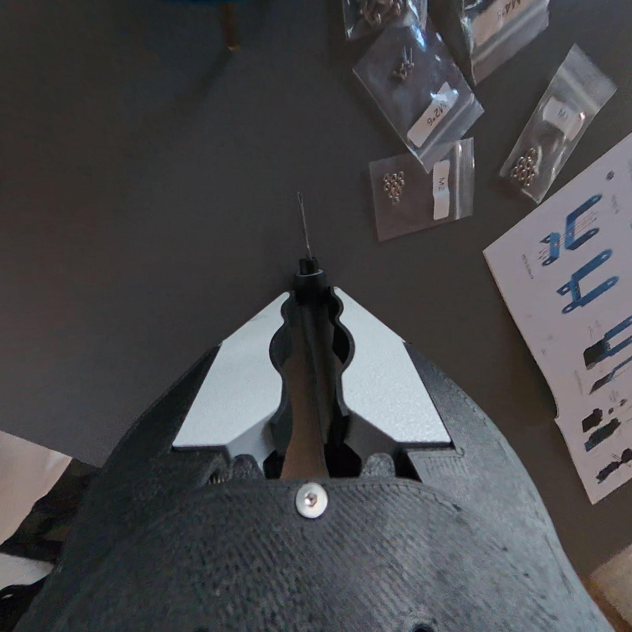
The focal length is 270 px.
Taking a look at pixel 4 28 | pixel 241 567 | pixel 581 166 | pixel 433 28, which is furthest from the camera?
pixel 581 166

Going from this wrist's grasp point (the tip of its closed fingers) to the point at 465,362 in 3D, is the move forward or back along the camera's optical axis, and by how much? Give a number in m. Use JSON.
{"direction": "forward", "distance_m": 0.052}

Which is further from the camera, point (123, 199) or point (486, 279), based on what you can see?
point (486, 279)

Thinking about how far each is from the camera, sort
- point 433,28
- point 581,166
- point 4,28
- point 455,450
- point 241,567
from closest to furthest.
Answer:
1. point 241,567
2. point 455,450
3. point 4,28
4. point 433,28
5. point 581,166

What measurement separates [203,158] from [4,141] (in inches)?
2.91

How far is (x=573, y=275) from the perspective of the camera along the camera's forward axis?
193 mm

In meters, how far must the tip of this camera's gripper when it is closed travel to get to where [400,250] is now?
0.059

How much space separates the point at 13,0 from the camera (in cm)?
9.3

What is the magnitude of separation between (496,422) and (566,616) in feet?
0.798

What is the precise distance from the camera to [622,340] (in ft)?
0.727

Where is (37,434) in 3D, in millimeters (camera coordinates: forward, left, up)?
(151, 159, -68)

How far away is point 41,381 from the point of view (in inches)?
5.58

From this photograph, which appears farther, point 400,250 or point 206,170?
point 400,250

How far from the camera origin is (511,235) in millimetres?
173

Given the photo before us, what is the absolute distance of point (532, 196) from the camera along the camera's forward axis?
16.5 centimetres

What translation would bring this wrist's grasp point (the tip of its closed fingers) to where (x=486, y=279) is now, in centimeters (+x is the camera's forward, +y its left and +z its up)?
(2.8, -11.8, 1.2)

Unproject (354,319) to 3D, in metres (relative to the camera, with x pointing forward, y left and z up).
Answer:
(0.108, -0.016, -0.002)

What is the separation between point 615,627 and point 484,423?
8.683 metres

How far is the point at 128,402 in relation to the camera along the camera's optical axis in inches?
6.18

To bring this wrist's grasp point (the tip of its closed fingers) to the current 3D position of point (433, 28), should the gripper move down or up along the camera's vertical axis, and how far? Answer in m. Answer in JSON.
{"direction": "up", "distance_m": 0.119}

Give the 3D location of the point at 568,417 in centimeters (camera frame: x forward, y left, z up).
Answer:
(25.9, -24.6, -10.0)

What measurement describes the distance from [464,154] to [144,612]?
202 mm

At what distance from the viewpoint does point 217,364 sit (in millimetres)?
87

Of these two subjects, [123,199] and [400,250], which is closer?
[123,199]

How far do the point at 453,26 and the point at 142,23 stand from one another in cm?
13.4

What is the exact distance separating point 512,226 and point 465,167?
0.054m

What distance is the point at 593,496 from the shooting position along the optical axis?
338 millimetres
